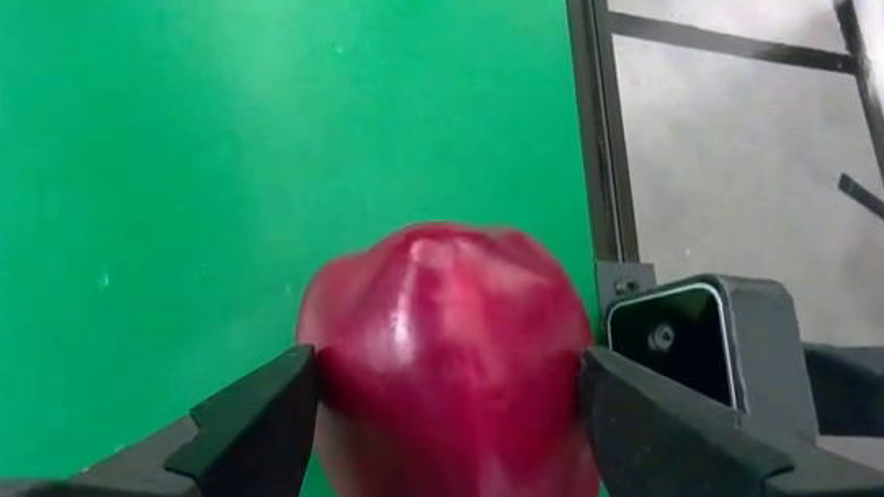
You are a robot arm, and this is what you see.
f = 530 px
Operator: How much lateral travel brings the tool tip in line with the dark red fruit near 450,385? I need it in millimeters. Use a full sentence.
Robot: The left-right offset of the dark red fruit near 450,385 with respect to the end effector is 2 millimetres left.
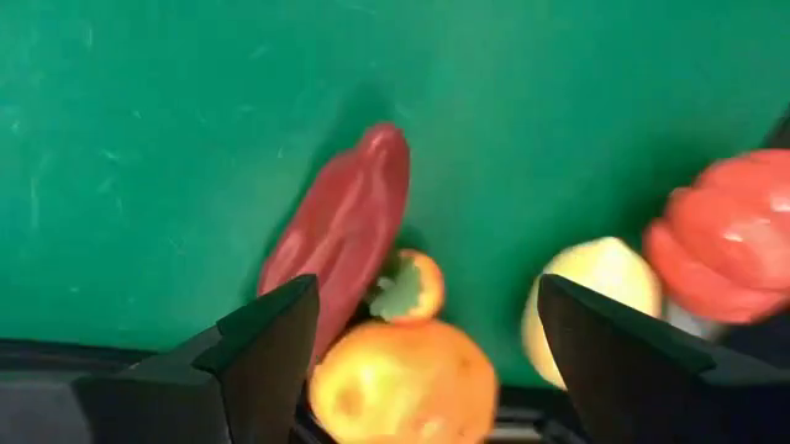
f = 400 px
Operator: How much lateral travel brings the tool tip in line with the round orange fruit near 401,385? I need it in millimeters. Use a full sentence.
Robot: The left-right offset of the round orange fruit near 401,385 with respect to the end effector is 9 millimetres left.
